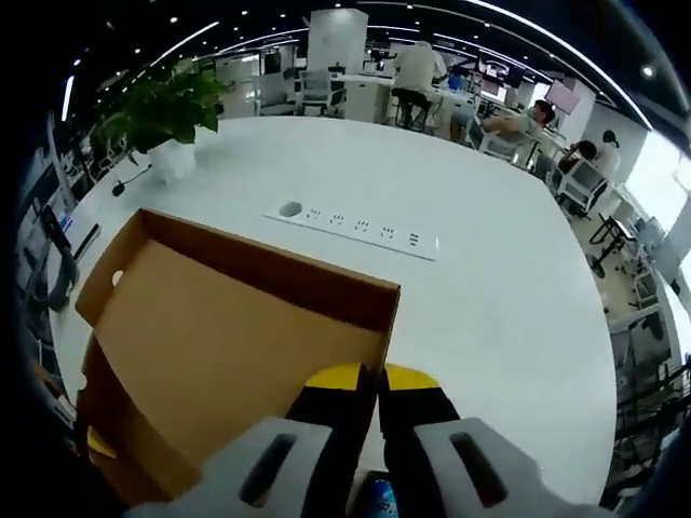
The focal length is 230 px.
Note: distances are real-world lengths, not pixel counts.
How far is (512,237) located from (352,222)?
1.042 feet

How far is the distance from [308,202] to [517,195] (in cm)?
55.1

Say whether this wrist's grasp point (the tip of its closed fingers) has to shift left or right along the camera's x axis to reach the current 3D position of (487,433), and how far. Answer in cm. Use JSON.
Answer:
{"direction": "right", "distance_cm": 2.7}

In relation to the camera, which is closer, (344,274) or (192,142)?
(344,274)

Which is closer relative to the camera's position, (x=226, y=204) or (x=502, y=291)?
(x=502, y=291)

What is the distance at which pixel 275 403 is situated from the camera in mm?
107

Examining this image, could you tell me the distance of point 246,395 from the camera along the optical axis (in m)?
0.11

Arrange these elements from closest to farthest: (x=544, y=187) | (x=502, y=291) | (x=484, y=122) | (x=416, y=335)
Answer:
(x=416, y=335)
(x=502, y=291)
(x=544, y=187)
(x=484, y=122)

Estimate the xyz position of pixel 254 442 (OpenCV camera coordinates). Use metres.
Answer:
(-0.032, 0.052, 0.045)

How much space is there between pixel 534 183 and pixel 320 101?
2752 mm

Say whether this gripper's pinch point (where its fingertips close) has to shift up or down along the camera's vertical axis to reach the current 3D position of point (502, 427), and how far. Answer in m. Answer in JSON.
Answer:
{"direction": "down", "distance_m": 0.137}

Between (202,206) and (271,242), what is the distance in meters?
0.21

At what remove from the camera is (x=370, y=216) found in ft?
1.24

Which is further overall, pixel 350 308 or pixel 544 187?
pixel 544 187

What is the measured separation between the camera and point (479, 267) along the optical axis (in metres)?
0.33

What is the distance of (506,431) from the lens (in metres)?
0.17

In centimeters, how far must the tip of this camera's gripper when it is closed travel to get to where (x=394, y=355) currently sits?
11.9

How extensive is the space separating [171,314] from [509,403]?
14.12 inches

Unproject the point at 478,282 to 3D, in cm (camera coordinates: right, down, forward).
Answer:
(17.2, 2.8, 30.9)

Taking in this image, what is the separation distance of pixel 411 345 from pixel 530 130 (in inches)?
83.19

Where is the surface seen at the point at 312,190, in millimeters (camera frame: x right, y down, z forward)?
(-97, -140, 415)

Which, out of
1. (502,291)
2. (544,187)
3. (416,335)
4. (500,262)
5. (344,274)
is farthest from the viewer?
(544,187)

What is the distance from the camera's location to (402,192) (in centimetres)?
43.4

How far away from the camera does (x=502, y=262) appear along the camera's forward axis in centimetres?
33.9

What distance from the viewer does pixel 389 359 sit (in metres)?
0.23

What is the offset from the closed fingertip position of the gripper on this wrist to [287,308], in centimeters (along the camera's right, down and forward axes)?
(-6.1, -2.6, 1.4)

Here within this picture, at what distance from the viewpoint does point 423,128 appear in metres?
2.18
